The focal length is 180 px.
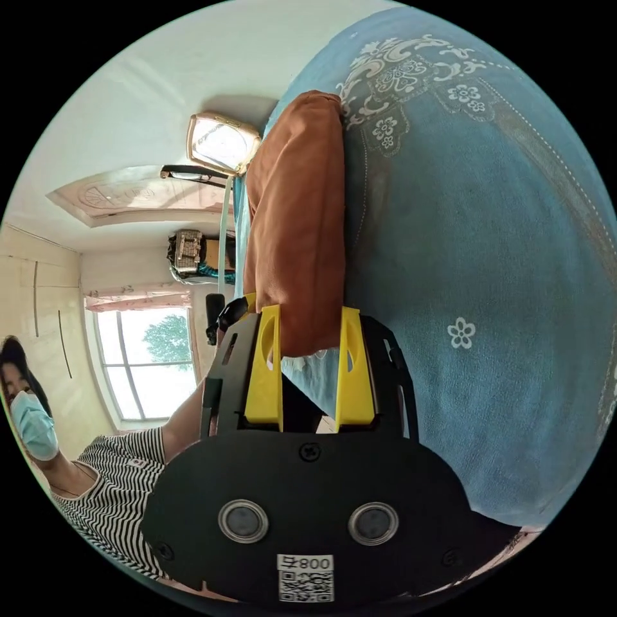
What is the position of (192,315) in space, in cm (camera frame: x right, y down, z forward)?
(-228.6, 5.5, 304.8)

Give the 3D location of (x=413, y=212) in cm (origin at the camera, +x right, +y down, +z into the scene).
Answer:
(11.1, -10.7, 15.7)

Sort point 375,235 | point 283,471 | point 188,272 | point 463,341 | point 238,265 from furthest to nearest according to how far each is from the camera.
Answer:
point 188,272
point 238,265
point 375,235
point 463,341
point 283,471

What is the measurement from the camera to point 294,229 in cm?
19.6

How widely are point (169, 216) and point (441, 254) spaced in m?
2.73

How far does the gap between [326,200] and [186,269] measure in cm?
277.1

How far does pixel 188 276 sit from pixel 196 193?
1.39m

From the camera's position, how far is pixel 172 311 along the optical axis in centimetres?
291.5

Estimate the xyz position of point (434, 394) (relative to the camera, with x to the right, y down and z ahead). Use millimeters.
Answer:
(123, 82, 142)

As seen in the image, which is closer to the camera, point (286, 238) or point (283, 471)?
point (283, 471)

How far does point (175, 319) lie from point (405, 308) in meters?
3.94

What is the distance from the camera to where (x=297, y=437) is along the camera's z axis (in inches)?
1.91

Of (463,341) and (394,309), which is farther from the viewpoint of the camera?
(394,309)

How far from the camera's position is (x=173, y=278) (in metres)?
2.76

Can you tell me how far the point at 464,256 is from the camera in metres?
0.12

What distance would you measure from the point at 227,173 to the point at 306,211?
4.000 ft

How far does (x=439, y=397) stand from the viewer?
137 millimetres

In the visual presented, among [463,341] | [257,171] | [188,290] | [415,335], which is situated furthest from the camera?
[188,290]

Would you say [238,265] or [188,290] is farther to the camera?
[188,290]

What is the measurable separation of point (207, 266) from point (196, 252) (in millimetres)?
300

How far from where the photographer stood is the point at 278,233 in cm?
19.7

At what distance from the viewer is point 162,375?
9.816 ft

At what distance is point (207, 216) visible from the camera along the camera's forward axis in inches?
76.97
